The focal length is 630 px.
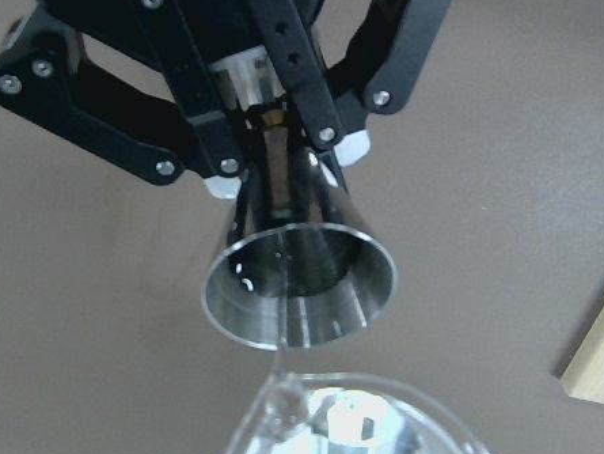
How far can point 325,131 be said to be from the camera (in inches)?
7.15

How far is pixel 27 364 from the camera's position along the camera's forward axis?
455 mm

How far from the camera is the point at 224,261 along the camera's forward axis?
6.22 inches

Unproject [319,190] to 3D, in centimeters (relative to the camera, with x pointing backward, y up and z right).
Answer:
(-15.6, 0.9, 0.4)

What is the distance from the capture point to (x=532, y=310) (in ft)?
1.455

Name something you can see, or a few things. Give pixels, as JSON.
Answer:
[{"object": "glass", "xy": [361, 449]}]

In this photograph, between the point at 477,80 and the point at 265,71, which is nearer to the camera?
the point at 265,71

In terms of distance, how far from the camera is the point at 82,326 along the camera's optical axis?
439mm

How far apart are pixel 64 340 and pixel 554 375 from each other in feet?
1.167

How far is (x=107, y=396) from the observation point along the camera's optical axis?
0.473m

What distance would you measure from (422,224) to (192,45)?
278mm

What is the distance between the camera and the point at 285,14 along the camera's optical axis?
0.496 ft

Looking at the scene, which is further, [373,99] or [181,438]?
[181,438]

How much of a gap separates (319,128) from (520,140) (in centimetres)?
23.8

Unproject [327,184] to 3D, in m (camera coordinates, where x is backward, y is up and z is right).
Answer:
(-0.163, 0.011, 0.007)

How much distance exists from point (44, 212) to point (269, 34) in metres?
0.288

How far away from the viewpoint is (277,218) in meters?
0.143

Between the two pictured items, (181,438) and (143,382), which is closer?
(143,382)
